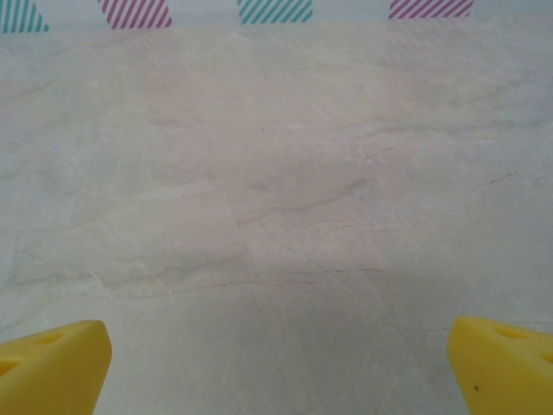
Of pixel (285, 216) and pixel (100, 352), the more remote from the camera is pixel (285, 216).
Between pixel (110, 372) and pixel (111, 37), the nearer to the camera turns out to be pixel (110, 372).
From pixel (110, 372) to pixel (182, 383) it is 0.04 metres.
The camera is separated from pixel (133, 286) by 0.21 metres.
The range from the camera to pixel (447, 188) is 0.23 metres.
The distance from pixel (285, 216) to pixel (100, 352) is 0.15 metres.
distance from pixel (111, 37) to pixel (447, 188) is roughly 0.42 metres
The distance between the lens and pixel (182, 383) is 0.17 metres.
